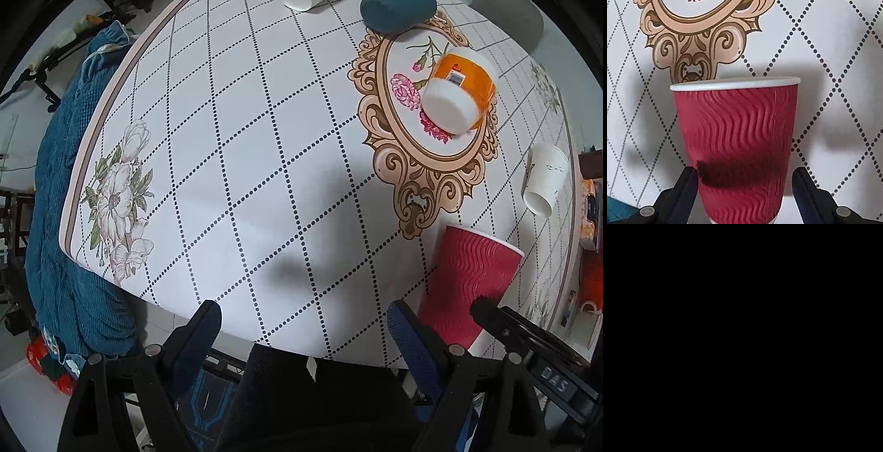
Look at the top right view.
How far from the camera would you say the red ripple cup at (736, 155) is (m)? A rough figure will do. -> Around 0.11 meters.
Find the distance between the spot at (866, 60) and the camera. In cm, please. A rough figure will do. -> 15 centimeters.
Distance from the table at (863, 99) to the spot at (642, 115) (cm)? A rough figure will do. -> I'd say 23 centimeters.
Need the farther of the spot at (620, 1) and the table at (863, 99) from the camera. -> The spot at (620, 1) is the farther one.
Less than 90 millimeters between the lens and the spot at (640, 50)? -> No.
